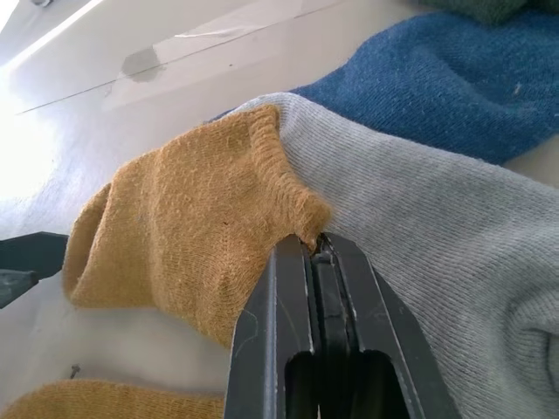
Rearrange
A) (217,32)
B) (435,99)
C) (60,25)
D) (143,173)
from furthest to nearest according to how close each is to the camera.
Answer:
(60,25), (217,32), (143,173), (435,99)

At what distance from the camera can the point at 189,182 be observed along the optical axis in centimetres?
12.6

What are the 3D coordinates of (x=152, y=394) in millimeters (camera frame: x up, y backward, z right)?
(-67, -125, -45)

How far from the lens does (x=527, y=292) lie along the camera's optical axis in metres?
0.082

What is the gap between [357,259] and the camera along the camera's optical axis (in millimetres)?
77

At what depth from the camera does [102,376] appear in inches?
6.37

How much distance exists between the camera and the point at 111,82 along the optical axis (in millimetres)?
298

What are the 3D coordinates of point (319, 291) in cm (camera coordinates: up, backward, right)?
(-1.6, -6.9, 0.9)

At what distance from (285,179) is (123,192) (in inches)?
3.10

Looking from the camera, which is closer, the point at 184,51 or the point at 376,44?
the point at 376,44

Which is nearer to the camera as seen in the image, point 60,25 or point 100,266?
point 100,266

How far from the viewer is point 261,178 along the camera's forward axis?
4.29 inches

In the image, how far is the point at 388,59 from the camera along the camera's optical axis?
0.133 meters

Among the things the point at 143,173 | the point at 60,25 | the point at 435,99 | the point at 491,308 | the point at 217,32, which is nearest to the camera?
the point at 491,308

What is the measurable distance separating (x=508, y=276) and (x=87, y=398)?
15.2 centimetres

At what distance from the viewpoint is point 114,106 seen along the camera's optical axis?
10.83 inches

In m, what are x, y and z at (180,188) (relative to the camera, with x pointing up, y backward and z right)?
(0.008, -0.127, -0.035)

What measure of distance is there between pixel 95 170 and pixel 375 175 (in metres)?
0.213

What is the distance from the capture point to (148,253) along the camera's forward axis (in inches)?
5.24

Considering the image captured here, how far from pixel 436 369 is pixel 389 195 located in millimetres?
62

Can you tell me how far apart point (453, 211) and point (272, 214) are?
52 millimetres

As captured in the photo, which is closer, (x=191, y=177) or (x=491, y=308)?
(x=491, y=308)

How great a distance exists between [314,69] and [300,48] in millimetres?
22
